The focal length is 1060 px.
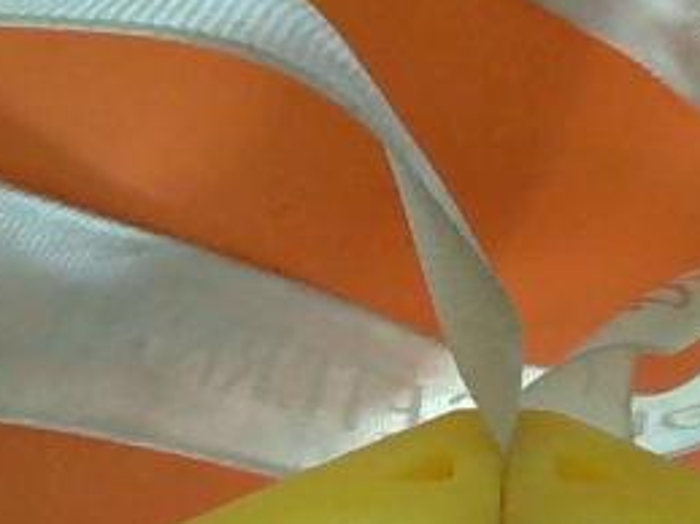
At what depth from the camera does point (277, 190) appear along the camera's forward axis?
13.7 centimetres

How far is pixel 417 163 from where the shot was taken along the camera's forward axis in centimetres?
14.8

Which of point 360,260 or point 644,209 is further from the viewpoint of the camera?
point 644,209

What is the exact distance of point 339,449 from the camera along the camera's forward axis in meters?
0.151

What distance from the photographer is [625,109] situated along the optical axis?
0.534 ft

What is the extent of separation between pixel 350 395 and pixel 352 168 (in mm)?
32

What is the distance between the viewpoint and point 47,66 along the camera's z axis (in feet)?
0.390

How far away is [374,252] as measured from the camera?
0.488ft

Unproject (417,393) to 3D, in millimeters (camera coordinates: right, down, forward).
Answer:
(10, 18, 154)

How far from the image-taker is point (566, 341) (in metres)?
0.178

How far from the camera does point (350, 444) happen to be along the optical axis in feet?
0.499

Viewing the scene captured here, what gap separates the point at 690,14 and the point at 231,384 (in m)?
0.091

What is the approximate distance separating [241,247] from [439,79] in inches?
1.39

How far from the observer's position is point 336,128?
13.8cm

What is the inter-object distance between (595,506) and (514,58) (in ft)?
0.290

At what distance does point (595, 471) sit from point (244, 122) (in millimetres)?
68

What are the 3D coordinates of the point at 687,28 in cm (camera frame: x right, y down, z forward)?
(5.4, -3.7, 16.3)

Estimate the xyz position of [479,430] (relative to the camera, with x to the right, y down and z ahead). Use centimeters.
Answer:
(1.1, 1.4, 8.7)

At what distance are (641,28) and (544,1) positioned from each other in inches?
0.79
